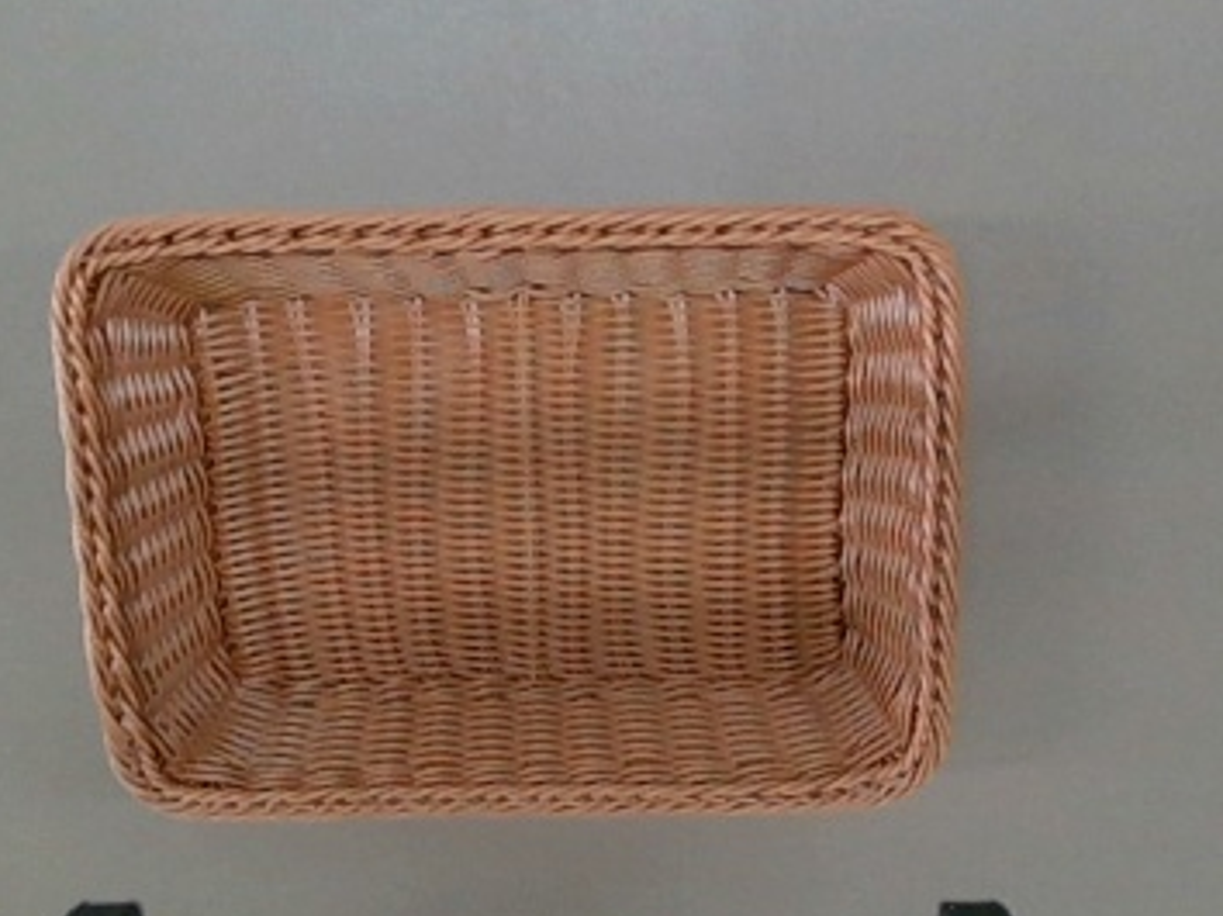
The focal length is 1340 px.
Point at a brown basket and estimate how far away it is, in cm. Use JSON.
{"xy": [475, 513], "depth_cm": 58.0}
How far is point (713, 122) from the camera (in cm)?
54.6
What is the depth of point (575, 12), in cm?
53.5
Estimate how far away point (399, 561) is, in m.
0.58
